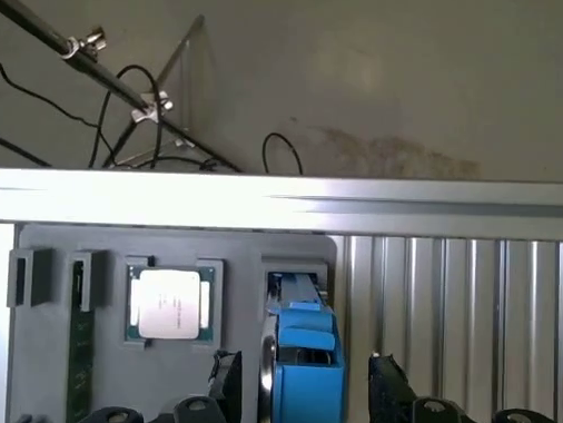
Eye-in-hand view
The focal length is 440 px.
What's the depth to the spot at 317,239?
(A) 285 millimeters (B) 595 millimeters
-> A
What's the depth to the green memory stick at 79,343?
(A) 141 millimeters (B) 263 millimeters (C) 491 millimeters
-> B
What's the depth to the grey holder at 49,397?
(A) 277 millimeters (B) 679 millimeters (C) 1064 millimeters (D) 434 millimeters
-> A
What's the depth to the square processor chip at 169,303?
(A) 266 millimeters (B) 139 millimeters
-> A
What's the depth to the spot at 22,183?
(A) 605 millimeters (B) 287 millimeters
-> B
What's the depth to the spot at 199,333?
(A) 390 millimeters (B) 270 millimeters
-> B
